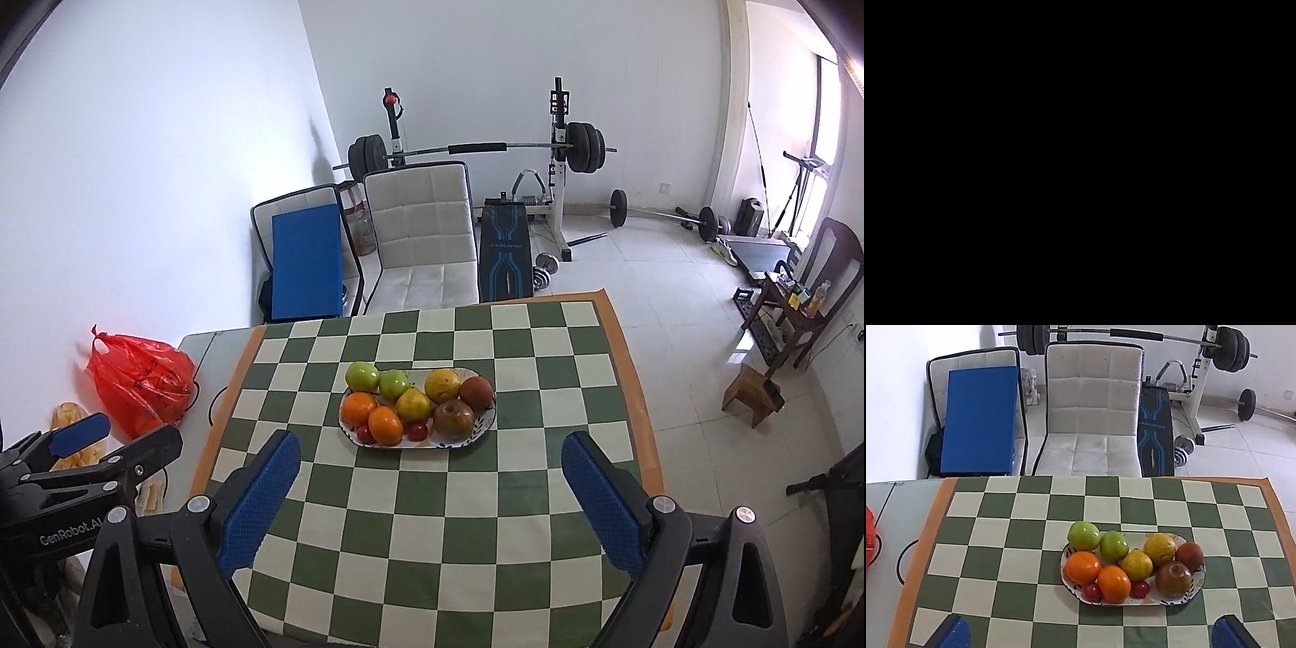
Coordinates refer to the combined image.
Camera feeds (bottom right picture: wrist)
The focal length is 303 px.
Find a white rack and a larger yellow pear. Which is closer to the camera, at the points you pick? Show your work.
White rack: pixel (1199, 376), depth ≈ 184.4 cm
Larger yellow pear: pixel (1161, 547), depth ≈ 52.6 cm
Compare the depths: 52.6 < 184.4
Closer to the camera: larger yellow pear
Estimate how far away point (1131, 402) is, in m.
1.160
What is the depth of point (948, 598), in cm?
51.8
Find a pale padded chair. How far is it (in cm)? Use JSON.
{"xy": [1091, 411], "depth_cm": 120.3}
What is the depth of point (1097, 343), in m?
1.011
